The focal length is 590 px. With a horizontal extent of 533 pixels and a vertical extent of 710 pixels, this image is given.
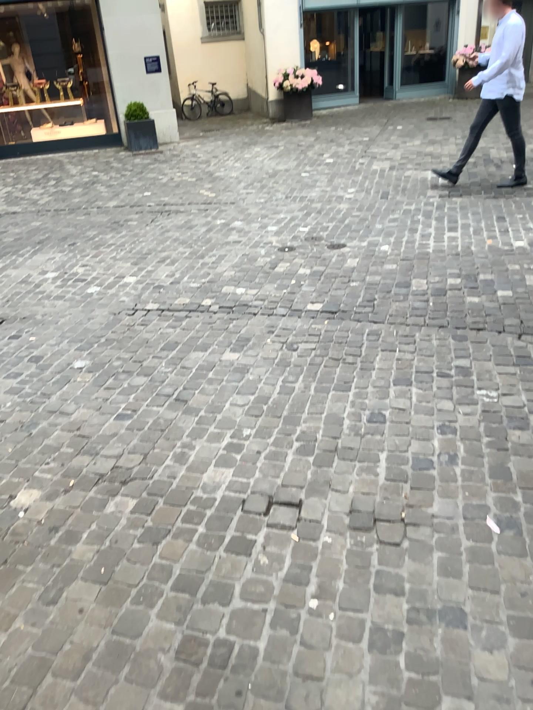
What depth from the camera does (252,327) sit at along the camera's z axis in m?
3.77

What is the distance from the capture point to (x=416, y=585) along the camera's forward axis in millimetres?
1863

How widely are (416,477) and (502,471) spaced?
1.11 ft

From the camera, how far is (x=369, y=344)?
344cm

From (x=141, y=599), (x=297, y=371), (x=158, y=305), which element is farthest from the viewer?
(x=158, y=305)

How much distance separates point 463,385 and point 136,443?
163 centimetres

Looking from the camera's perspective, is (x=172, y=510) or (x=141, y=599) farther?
(x=172, y=510)

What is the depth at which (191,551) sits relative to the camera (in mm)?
2057

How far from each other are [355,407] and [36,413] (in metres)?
1.60

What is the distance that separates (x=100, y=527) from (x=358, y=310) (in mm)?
2283

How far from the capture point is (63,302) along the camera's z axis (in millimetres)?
4434

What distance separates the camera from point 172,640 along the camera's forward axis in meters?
1.72

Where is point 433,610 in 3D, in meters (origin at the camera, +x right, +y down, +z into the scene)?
(0.51, 0.80, 1.78)

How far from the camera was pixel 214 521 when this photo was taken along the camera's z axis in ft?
7.18

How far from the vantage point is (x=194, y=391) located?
3.08 meters

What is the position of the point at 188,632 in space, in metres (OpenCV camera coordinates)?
(-0.23, 0.85, 1.74)

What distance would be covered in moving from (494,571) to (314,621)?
2.01 feet

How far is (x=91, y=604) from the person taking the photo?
1863 mm

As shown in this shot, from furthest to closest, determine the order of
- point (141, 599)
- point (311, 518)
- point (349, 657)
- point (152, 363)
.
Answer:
point (152, 363), point (311, 518), point (141, 599), point (349, 657)

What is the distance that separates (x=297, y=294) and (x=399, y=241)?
126 cm

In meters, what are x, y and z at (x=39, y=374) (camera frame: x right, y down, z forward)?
(-1.30, 0.16, 3.37)

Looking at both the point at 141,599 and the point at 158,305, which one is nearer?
the point at 141,599

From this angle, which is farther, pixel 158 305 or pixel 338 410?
pixel 158 305
